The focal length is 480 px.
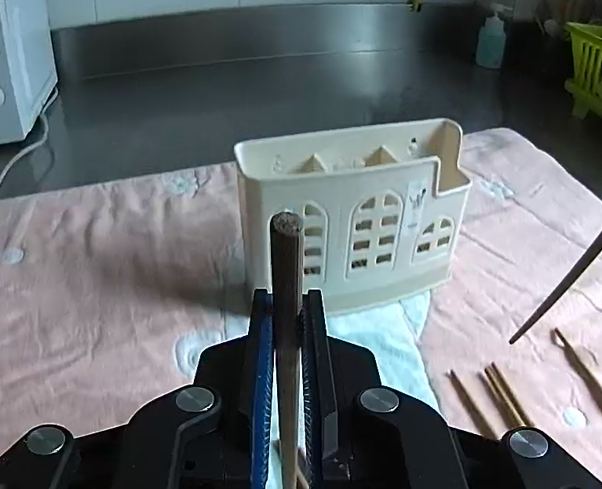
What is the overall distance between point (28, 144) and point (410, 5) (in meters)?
0.941

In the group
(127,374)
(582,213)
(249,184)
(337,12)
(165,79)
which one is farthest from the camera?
(337,12)

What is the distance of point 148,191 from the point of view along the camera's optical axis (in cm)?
57.2

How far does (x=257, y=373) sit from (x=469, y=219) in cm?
48.5

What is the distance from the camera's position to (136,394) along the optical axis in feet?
1.130

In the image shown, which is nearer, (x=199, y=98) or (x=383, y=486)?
(x=383, y=486)

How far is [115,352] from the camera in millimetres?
375

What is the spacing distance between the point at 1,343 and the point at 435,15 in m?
1.197

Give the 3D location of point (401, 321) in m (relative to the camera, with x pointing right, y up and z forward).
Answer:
(0.087, -0.068, 0.412)

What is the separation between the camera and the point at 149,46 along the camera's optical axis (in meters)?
0.973

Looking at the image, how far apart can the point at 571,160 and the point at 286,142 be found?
552 millimetres

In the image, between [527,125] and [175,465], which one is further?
[527,125]

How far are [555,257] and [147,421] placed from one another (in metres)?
0.500

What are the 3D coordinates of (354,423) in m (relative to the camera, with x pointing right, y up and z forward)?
(0.009, -0.032, 0.082)

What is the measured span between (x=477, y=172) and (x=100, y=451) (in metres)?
0.621

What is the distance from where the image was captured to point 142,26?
0.946m

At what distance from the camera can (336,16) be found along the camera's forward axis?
3.487 ft

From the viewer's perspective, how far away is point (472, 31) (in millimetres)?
1154

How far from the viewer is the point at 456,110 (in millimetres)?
835

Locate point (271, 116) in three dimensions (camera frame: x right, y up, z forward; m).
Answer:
(-0.049, 0.212, 0.784)

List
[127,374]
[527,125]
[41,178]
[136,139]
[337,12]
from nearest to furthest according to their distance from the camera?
[127,374] → [41,178] → [136,139] → [527,125] → [337,12]

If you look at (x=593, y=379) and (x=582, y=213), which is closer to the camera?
(x=593, y=379)

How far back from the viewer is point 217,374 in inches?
3.79
